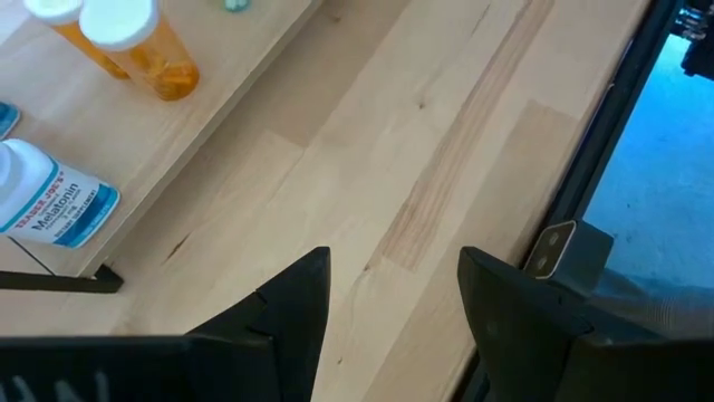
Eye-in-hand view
the orange bottle at 63,18 left or right of hand = left
the white cap at 117,21 distance from fingertips (inches) = 8.9
end effector approach offset of the orange bottle at 63,18 (inches) = 5.8
Aim at the orange bottle at 63,18 image vertical direction = up
